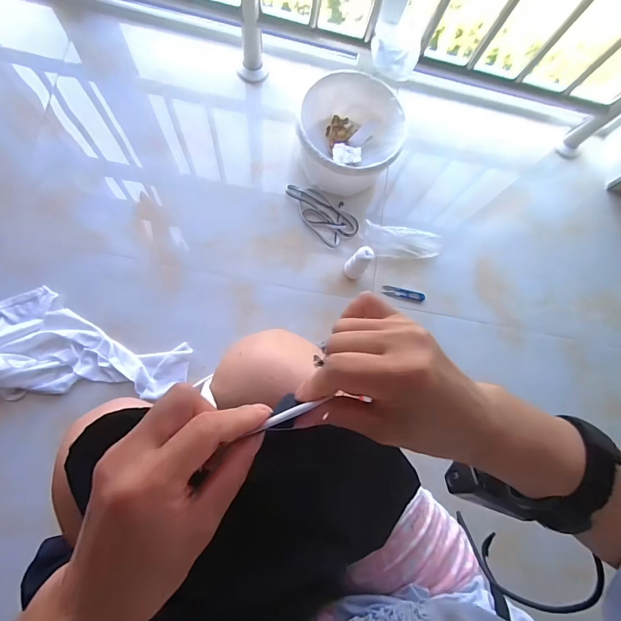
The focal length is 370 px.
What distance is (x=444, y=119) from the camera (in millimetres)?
969

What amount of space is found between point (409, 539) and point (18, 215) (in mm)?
976

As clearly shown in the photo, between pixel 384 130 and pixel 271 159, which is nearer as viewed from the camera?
pixel 384 130

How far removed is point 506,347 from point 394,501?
0.636 meters

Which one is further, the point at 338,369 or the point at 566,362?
the point at 566,362

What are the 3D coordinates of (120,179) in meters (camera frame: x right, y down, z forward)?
(-0.771, -0.534, 1.494)

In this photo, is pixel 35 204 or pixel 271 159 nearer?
pixel 35 204

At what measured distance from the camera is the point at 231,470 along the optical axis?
0.655ft

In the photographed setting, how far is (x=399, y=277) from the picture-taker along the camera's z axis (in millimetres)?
848

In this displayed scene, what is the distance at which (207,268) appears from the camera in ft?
2.608

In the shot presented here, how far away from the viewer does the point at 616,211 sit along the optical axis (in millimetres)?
910

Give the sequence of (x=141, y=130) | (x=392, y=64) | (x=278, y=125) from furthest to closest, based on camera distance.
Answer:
1. (x=141, y=130)
2. (x=278, y=125)
3. (x=392, y=64)

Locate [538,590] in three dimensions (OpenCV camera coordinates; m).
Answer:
(0.499, 0.613, 0.804)

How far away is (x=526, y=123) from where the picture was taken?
0.934 metres

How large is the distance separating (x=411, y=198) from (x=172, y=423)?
109.6 centimetres

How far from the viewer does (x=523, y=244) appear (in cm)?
94.4

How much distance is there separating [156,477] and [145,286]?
65.8 cm

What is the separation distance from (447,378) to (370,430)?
5.4 cm

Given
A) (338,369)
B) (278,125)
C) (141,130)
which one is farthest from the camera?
(141,130)

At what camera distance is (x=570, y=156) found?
37.02 inches

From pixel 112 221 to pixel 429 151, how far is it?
3.164 ft

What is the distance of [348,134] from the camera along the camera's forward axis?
870mm

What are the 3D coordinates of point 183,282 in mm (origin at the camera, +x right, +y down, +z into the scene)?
(-269, -60, 780)
